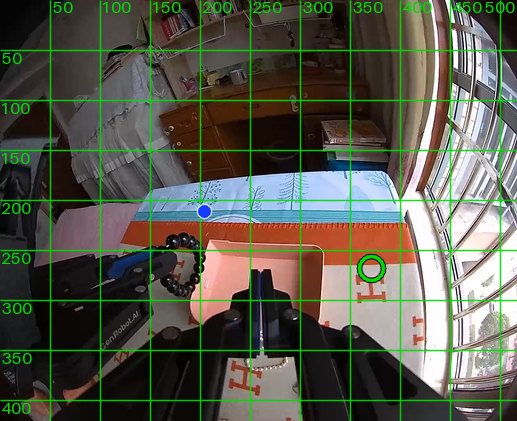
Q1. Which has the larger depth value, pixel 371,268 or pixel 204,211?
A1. pixel 204,211

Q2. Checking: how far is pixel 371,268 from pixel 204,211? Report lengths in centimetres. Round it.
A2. 35

